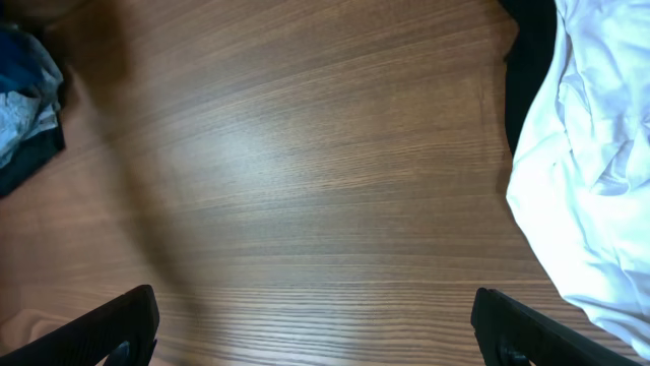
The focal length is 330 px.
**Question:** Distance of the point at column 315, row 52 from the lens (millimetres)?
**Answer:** 407

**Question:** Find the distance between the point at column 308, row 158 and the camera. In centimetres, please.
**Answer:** 42.4

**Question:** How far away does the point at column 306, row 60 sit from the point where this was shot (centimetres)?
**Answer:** 41.3

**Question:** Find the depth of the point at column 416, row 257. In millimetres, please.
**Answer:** 382

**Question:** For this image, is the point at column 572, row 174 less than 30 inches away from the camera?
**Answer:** Yes

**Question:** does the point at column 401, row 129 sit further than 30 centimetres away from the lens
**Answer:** Yes

